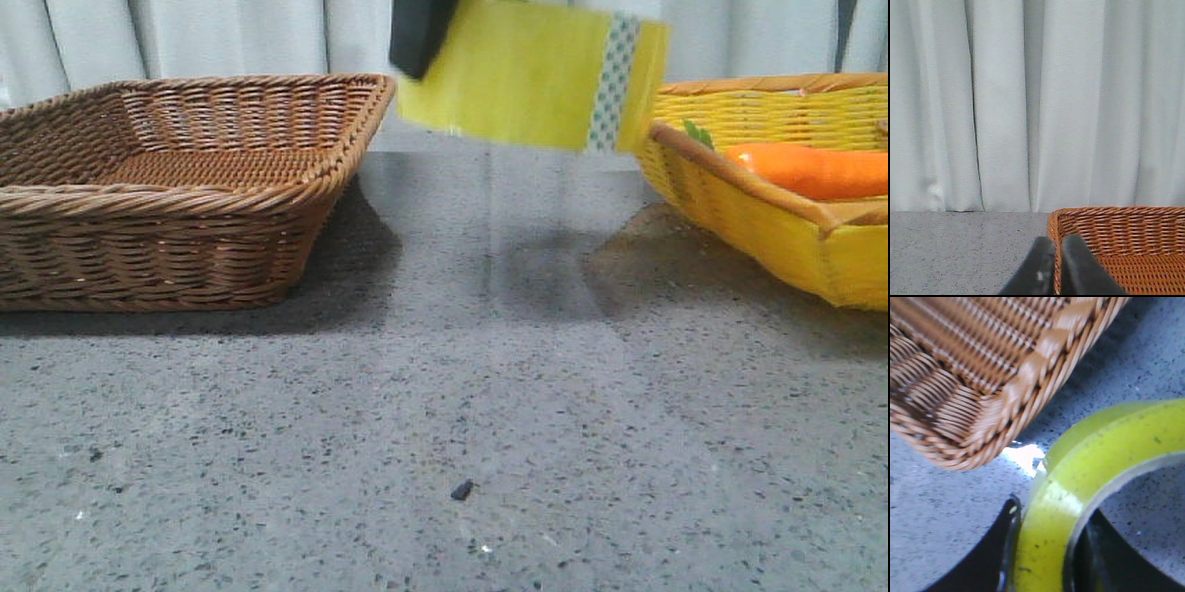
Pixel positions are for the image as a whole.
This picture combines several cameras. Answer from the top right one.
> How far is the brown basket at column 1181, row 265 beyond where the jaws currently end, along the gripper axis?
32.3cm
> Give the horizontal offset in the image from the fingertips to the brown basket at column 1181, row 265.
16.5cm right
